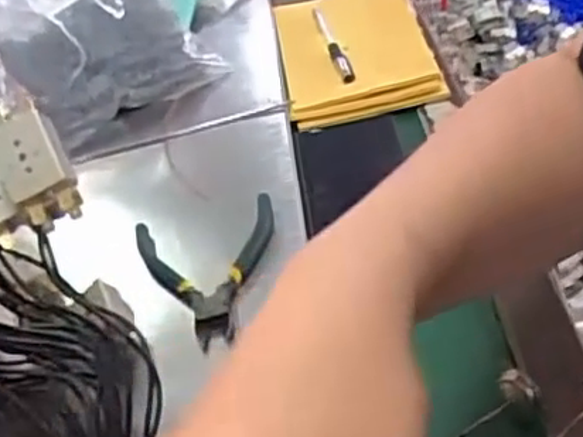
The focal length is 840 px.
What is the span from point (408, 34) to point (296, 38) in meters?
0.246

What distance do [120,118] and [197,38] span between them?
10.7 cm

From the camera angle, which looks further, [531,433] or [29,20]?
[29,20]

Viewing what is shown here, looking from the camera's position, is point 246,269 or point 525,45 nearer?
point 246,269

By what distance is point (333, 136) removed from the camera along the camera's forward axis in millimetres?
674

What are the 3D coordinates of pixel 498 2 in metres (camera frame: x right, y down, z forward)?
(0.341, -0.356, 1.358)

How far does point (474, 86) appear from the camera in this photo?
1.462 meters

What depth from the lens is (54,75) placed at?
0.692 meters

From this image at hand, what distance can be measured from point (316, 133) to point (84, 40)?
20.5 cm

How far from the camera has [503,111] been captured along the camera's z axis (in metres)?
0.386

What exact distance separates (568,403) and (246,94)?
0.423m

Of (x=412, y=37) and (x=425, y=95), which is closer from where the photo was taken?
(x=425, y=95)

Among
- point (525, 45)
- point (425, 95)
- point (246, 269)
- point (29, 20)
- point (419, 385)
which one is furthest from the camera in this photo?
point (525, 45)

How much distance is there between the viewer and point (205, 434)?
0.255 meters

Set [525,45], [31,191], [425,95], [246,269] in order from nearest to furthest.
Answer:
[31,191] < [246,269] < [425,95] < [525,45]

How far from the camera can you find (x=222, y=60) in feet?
2.425

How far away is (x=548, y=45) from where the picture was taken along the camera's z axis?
1380 mm

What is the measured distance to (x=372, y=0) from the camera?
895 millimetres

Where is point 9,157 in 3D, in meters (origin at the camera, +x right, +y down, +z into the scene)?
(-0.129, -0.028, 0.399)

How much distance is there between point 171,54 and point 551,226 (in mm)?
437

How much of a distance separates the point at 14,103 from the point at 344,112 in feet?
0.867

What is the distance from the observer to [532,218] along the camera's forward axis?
0.363 m

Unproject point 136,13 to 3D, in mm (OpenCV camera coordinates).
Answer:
(-126, -169, 704)
